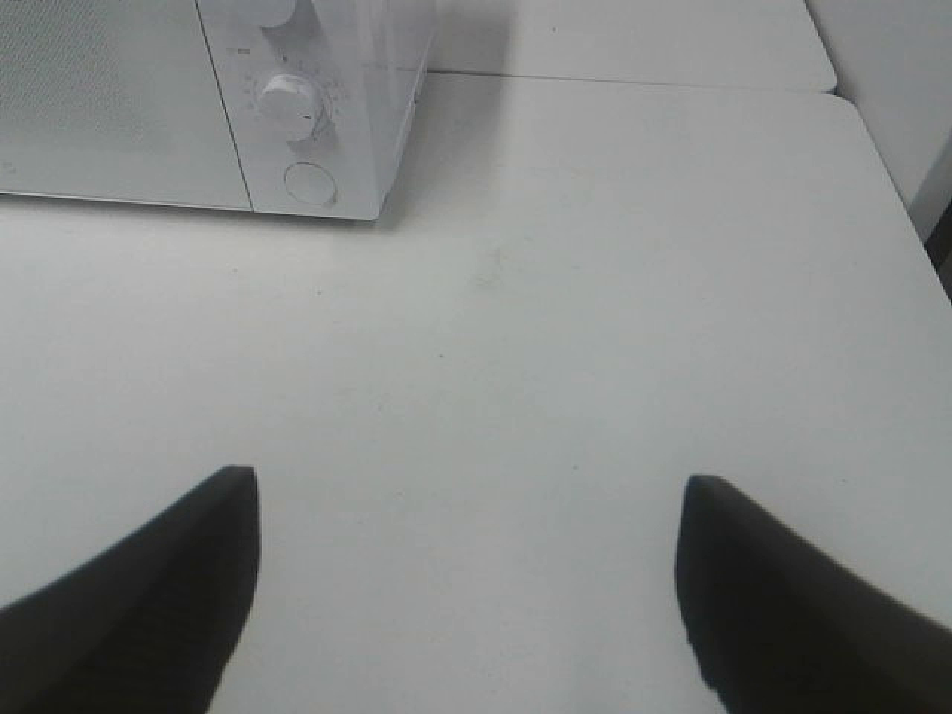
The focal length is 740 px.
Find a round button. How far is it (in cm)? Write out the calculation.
Location: (308, 182)
Endpoints: (284, 178), (335, 188)
Size in pixels = √((335 - 284)² + (188 - 178)²) = 52 px
Physical size ≈ 3.5 cm
Distance from the camera = focal length × physical size / size in pixels = 740 × 3.5 / 52 = 49.8 cm
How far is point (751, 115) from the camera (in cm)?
64.4
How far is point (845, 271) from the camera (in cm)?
51.4
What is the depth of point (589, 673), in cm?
33.3
